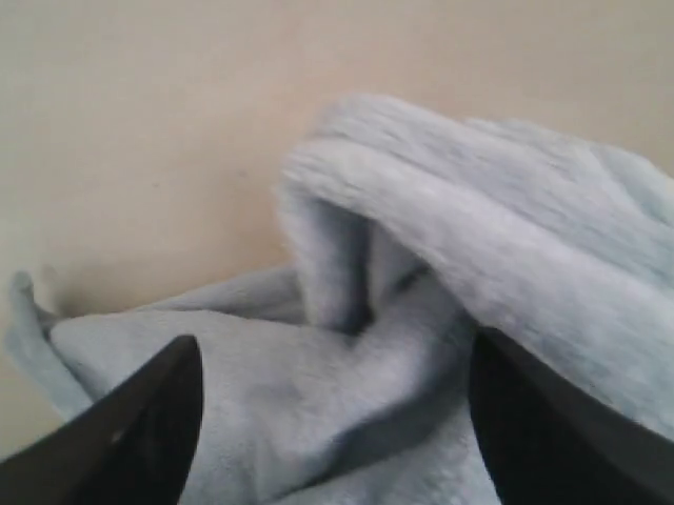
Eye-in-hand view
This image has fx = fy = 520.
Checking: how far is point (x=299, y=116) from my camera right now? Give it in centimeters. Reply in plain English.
Point (x=299, y=116) is at a depth of 23.4cm.
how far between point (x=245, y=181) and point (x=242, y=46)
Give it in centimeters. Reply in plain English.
Point (x=245, y=181) and point (x=242, y=46) sit about 6.4cm from each other.
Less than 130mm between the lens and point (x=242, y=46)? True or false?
false
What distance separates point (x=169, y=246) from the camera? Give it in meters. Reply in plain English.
The camera sees point (x=169, y=246) at a depth of 0.314m.
